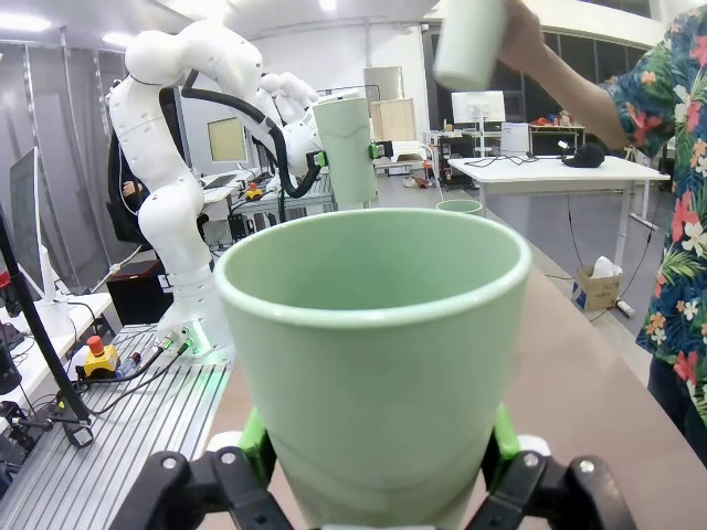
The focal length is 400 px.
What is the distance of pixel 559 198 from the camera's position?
438.6cm

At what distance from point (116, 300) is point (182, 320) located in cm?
169.2

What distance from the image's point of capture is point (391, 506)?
0.301 ft

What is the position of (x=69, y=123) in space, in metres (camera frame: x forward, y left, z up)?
(2.947, 2.789, 1.527)

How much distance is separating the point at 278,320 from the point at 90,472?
0.774 m

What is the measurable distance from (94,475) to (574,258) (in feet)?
10.791

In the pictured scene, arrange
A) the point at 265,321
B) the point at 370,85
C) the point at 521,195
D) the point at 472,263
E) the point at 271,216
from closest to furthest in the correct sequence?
the point at 265,321 → the point at 472,263 → the point at 271,216 → the point at 521,195 → the point at 370,85

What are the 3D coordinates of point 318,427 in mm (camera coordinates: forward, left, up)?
(81, 8, -32)

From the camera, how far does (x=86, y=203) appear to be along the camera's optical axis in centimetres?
333.0

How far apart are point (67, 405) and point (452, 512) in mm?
904

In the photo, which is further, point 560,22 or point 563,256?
point 560,22

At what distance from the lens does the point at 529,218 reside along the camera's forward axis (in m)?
3.868

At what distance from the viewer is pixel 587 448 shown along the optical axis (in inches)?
14.85

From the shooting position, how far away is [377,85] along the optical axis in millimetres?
5454

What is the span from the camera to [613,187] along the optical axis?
5.380ft

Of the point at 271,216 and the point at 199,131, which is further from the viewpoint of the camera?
the point at 199,131

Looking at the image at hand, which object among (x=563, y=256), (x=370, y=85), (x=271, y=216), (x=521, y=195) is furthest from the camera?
(x=370, y=85)

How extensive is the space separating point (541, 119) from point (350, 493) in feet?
24.232

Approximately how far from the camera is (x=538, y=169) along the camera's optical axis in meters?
1.789

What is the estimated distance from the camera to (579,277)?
218.5 cm

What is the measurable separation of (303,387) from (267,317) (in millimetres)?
16

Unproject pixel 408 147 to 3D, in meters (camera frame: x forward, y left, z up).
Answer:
(2.295, -0.324, 0.799)
